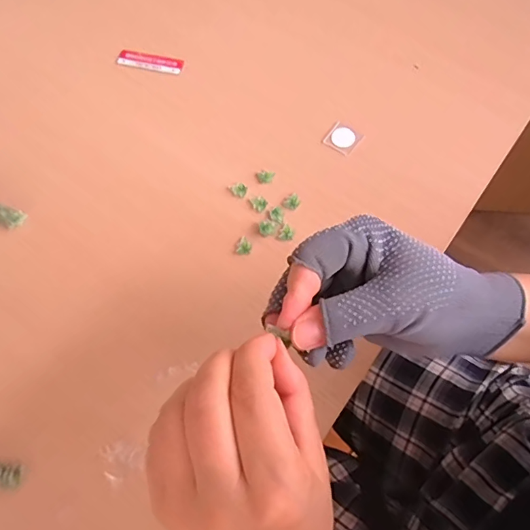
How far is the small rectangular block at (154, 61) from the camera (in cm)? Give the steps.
Endpoints: (116, 56), (183, 68)
Actual size ≈ 7.2 cm
Apparent size = √((183 - 116)² + (68 - 56)²) = 68 px
Focal length ≈ 470 px
Depth = focal length · actual size / apparent size = 470 · 7.2 / 68 = 49.8 cm
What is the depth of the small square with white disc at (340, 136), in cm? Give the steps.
Endpoints: (330, 129), (355, 146)
Actual size ≈ 3.0 cm
Apparent size = √((355 - 330)² + (146 - 129)²) = 30 px
Depth = focal length · actual size / apparent size = 470 · 3.0 / 30 = 47.0 cm
